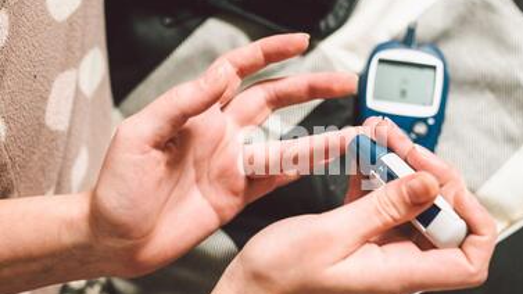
Measured from the camera, the closer of the blue cap on pen and the glucose meter near (407,88) is the blue cap on pen.
The range from the camera to the point at (516,137) is 74.0 cm.
Seen from the camera, the lancing device lies at a depth of 59.3 cm.
The depth of the point at (236,15) is 77.2 cm.
The point at (480,71) appears at a camera distance of 75.1 cm.
The range from the camera to the point at (139,28) is 78.2 cm.
